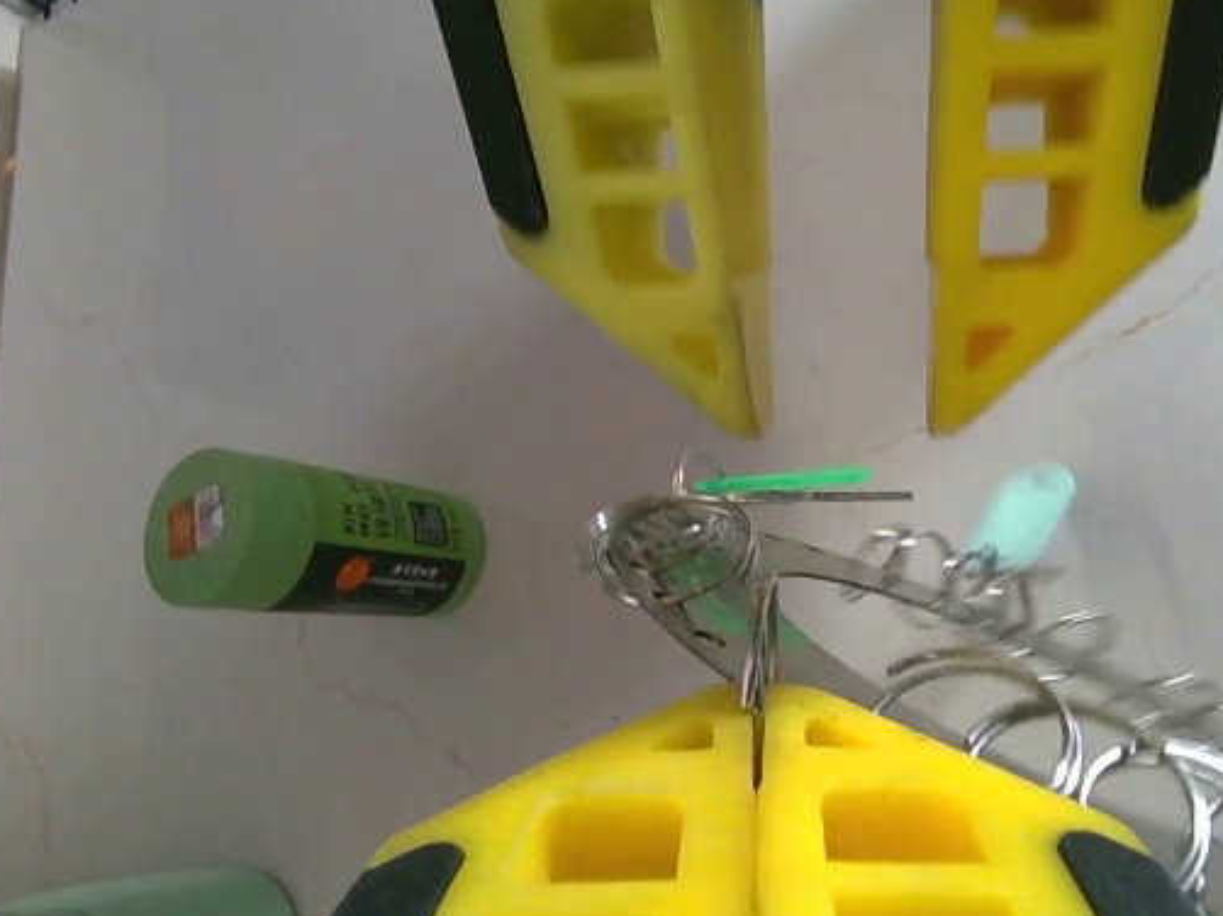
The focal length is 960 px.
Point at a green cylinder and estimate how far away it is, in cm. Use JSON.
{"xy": [254, 532], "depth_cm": 28.5}
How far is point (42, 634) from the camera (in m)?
0.478
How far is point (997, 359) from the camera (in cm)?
10.6
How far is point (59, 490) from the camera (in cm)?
50.1
